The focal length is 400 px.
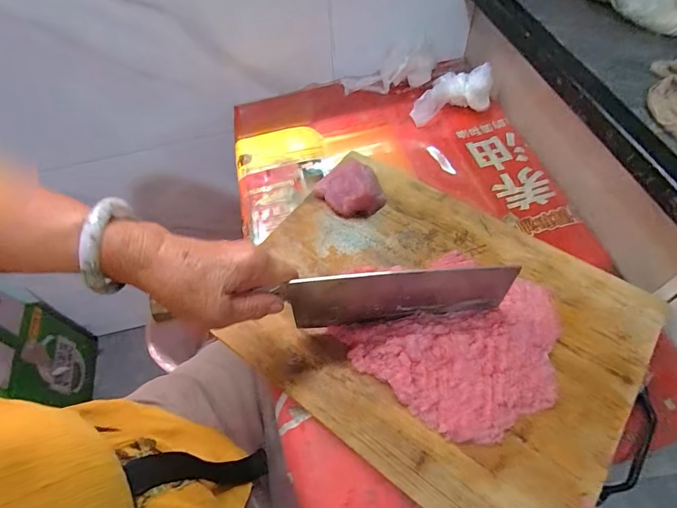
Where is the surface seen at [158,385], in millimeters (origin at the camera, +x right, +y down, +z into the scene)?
(-235, 172, 518)

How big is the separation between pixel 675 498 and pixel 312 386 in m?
0.907

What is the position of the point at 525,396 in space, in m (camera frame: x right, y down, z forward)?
(0.168, 0.128, 0.355)

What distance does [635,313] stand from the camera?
0.391 meters

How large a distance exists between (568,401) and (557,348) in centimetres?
4.9

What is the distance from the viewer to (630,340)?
1.238 ft

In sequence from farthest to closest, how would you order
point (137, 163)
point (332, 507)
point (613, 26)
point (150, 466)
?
point (137, 163) > point (613, 26) > point (332, 507) > point (150, 466)

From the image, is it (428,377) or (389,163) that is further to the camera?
(389,163)

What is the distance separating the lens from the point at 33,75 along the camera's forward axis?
540 mm

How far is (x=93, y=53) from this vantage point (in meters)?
0.531

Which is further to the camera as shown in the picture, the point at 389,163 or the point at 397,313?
the point at 389,163

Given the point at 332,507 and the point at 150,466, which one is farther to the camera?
the point at 332,507

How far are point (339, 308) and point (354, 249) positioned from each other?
0.325 ft

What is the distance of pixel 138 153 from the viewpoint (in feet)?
2.232

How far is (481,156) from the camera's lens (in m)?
0.547

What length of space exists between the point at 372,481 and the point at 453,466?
74 millimetres

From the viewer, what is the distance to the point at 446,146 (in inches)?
22.40

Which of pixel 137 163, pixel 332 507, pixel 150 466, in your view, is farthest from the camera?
pixel 137 163

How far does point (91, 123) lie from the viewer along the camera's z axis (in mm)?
620

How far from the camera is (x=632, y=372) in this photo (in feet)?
1.189

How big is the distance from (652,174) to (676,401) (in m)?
0.208

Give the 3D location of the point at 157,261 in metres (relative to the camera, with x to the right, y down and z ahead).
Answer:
(-0.130, 0.006, 0.285)

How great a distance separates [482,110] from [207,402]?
22.01 inches
